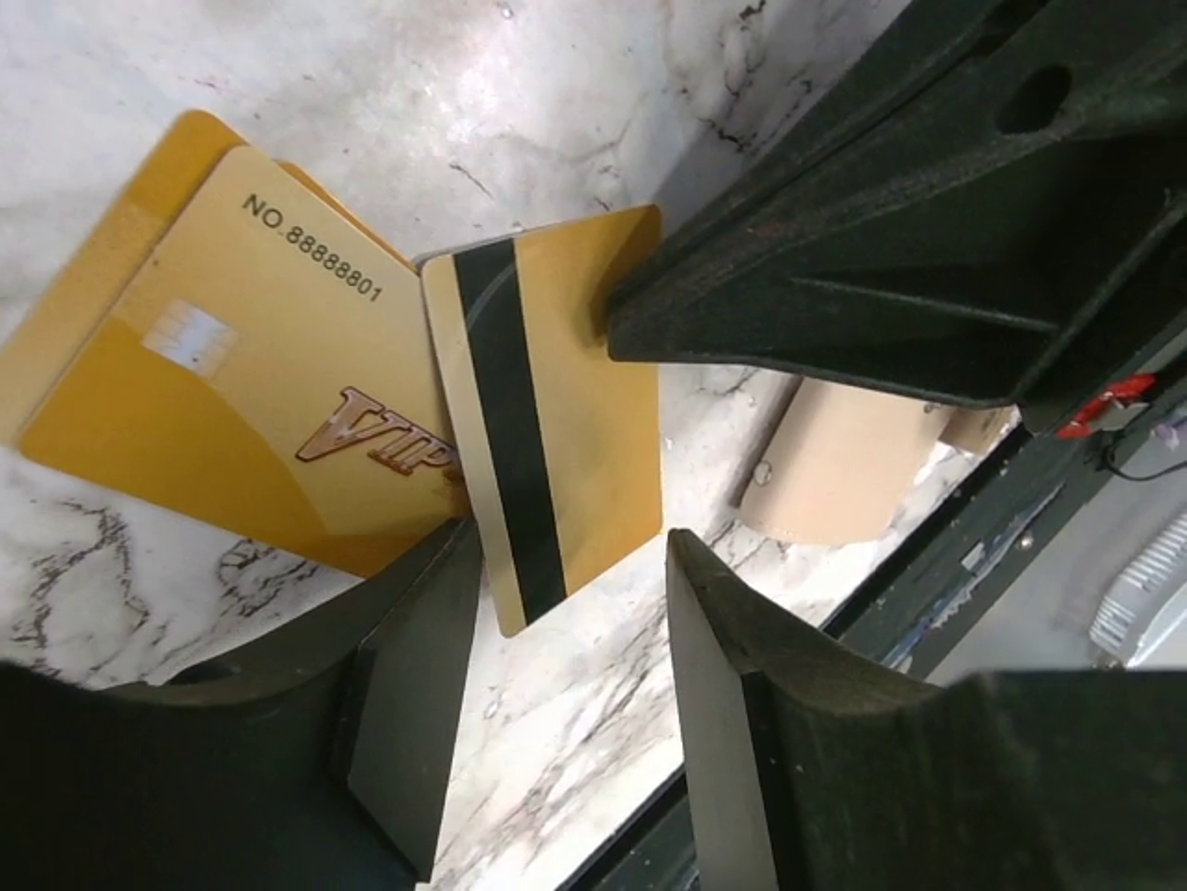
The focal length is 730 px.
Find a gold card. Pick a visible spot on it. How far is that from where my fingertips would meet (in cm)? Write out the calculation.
Where the fingertips would meet: pixel (567, 546), depth ~ 14.9 cm
Gold card: pixel (253, 390), depth ~ 11.5 cm
Ahead = object depth - fingertip depth = 11.5 - 14.9 = -3.4 cm
Right of the fingertips ~ -4.9 cm
Down from the fingertips ~ -2.9 cm
Distance = sqrt(ahead**2 + right**2 + down**2) = sqrt((-3.4)**2 + (-4.9)**2 + (-2.9)**2) = 6.6 cm
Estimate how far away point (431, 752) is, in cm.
11.1
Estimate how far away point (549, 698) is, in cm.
20.8
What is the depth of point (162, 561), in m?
0.121
